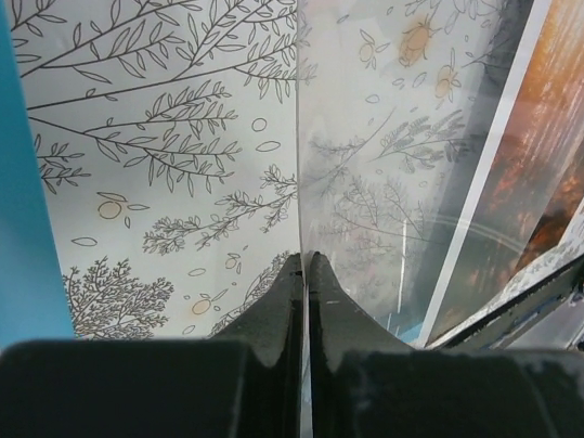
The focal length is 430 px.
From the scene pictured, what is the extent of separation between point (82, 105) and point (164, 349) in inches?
4.44

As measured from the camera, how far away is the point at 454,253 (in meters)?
0.302

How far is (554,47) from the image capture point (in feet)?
0.742

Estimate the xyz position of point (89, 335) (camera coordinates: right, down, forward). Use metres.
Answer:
(-0.080, 0.046, 0.172)

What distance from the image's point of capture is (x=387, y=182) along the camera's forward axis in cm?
23.3

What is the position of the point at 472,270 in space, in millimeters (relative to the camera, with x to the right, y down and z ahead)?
(143, 41, 329)

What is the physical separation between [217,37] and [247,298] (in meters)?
0.128

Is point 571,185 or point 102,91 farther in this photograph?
point 571,185

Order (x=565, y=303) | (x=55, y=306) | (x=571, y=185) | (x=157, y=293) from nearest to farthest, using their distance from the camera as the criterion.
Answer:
1. (x=55, y=306)
2. (x=157, y=293)
3. (x=571, y=185)
4. (x=565, y=303)

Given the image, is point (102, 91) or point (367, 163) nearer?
point (102, 91)

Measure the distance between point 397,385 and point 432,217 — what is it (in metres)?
0.267

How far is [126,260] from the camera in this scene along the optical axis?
0.163 metres

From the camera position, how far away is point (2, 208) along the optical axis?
11.9cm

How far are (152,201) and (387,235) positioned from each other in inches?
6.10

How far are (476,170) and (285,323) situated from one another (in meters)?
0.212

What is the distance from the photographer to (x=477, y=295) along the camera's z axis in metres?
0.368

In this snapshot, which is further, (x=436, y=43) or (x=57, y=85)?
(x=436, y=43)

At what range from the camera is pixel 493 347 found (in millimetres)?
593

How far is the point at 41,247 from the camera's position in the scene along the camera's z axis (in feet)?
0.429

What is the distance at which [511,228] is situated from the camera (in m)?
0.332

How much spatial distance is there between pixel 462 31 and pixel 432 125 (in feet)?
0.160

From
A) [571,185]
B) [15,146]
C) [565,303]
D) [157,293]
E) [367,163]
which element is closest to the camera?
[15,146]

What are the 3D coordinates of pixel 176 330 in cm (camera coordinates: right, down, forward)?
(-5.3, 5.1, 19.9)
